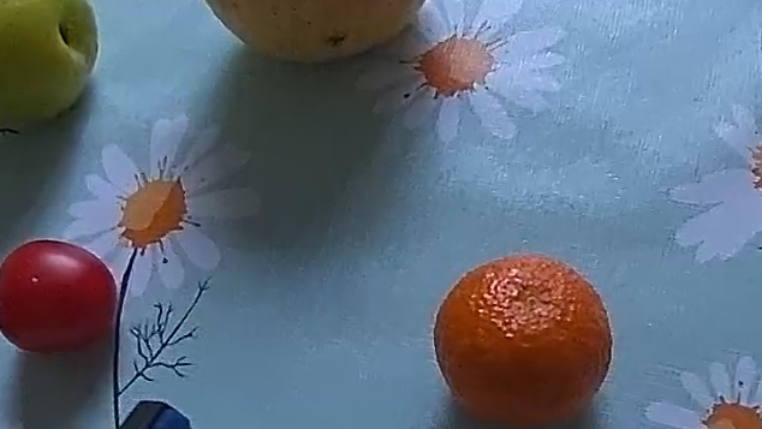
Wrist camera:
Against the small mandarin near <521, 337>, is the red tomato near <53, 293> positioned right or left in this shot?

Left.

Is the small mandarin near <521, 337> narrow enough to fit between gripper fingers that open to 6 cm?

Yes.

